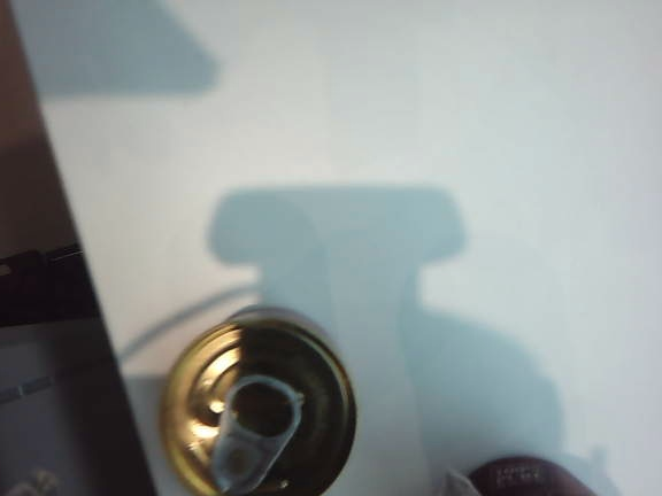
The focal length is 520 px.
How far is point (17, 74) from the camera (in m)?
0.180
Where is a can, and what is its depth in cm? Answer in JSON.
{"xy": [260, 404], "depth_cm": 14.2}
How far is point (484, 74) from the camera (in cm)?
17.4
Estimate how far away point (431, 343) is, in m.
0.176
